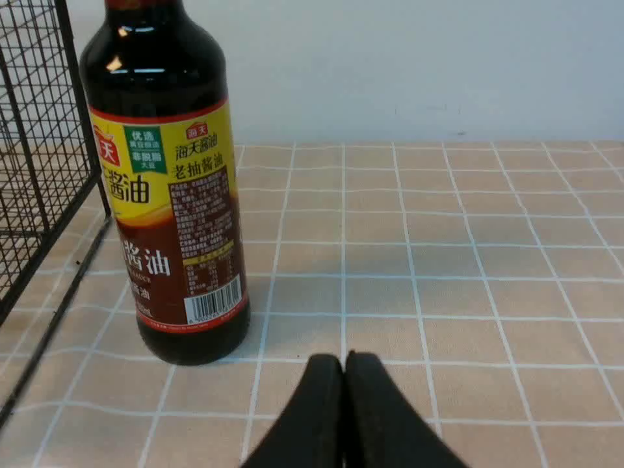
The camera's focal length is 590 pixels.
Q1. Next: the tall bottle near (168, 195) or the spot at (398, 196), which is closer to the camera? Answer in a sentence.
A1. Of the tall bottle near (168, 195) and the spot at (398, 196), the camera is closer to the tall bottle near (168, 195).

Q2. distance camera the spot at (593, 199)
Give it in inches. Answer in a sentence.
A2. The spot at (593, 199) appears at a camera distance of 18.5 inches.

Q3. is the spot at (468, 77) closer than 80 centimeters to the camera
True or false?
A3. true

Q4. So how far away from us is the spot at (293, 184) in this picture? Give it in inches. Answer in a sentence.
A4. The range from the camera to the spot at (293, 184) is 20.3 inches.

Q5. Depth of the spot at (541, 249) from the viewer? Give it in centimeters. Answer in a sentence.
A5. The camera is separated from the spot at (541, 249) by 41.5 centimeters.

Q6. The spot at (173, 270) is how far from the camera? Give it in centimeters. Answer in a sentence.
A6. The range from the camera to the spot at (173, 270) is 27.6 centimeters.

